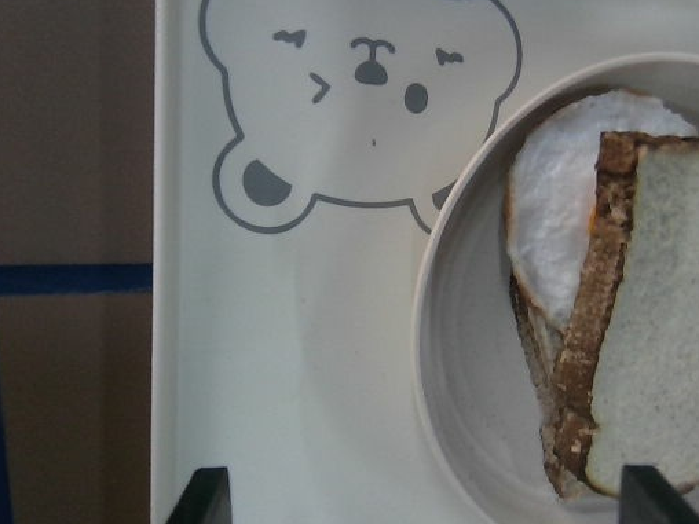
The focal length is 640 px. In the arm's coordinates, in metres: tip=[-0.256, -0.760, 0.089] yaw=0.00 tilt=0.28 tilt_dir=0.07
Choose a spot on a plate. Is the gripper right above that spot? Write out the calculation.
Plate: at (478, 403)
Spot straight below the gripper: (346, 392)
Error right in the picture: about 0.053 m
Error up in the picture: about -0.011 m
Picture right, in the arm's axes = (cos(yaw), sin(yaw)) = (cos(0.00), sin(0.00)) = (1.000, 0.000)
Picture up, in the arm's axes = (-sin(yaw), cos(yaw)) = (0.000, 1.000)
Move = error right * picture right + error up * picture up = 0.053 * (1.000, 0.000) + (-0.011) * (0.000, 1.000) = (0.053, -0.011) m
Target = tip + move = (-0.256, -0.760) + (0.053, -0.011) = (-0.203, -0.771) m
Distance to move = sqrt(0.053^2 + (-0.011)^2) = 0.054 m
Lined up (within 0.02 m)? 0.054 >= 0.02, so no
